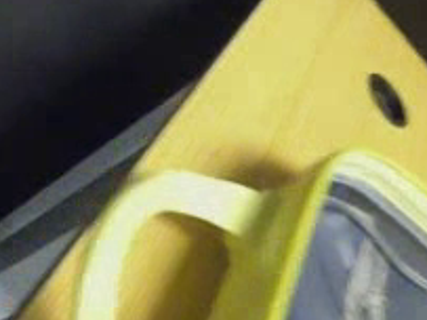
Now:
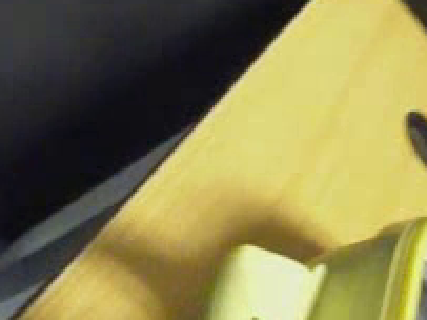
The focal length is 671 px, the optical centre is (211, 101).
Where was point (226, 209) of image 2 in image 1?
[228, 161]
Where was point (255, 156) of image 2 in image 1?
[249, 115]
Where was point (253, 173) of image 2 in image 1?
[248, 129]
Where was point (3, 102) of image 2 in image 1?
out of view
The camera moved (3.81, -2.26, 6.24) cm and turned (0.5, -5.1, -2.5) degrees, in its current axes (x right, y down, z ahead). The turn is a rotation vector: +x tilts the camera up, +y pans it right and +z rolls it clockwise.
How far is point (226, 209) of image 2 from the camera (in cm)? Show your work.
Same point in image 1: (228, 161)
Lens distortion: too large to triangulate
Estimated depth ≈ 32.5 cm
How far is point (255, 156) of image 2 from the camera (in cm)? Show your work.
Same point in image 1: (249, 115)
Lens distortion: too large to triangulate
Estimated depth ≈ 36.1 cm
